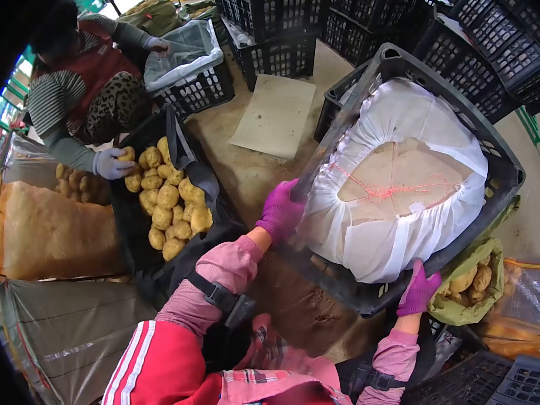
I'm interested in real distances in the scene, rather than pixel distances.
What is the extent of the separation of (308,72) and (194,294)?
1.00 m

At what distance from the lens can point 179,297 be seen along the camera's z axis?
11.29 inches

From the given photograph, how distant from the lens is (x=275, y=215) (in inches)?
14.87

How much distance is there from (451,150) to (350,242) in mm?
271

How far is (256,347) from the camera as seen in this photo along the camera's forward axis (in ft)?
1.40

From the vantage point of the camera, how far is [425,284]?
284 millimetres

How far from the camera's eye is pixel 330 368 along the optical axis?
14.58 inches

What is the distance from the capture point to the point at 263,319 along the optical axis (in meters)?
0.56

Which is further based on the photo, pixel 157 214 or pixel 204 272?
pixel 157 214

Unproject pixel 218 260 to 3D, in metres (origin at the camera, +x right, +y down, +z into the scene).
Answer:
(-0.085, 0.092, 0.321)

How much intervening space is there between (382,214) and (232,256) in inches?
11.07

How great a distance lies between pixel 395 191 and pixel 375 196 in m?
0.04

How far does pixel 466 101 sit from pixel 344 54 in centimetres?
99.0

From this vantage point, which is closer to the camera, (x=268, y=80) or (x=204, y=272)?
(x=204, y=272)

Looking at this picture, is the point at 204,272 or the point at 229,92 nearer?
the point at 204,272

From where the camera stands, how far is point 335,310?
0.66 metres

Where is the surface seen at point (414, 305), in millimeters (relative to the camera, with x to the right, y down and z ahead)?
(259, 184, 274)

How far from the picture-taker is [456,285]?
0.33 metres

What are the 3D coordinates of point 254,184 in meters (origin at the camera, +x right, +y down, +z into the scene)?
(-0.058, -0.071, 0.795)

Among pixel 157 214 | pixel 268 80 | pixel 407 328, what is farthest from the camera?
pixel 268 80

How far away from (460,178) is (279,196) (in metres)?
0.35

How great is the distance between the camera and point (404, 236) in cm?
32.1

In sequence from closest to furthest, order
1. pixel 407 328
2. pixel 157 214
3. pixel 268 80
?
pixel 407 328
pixel 157 214
pixel 268 80
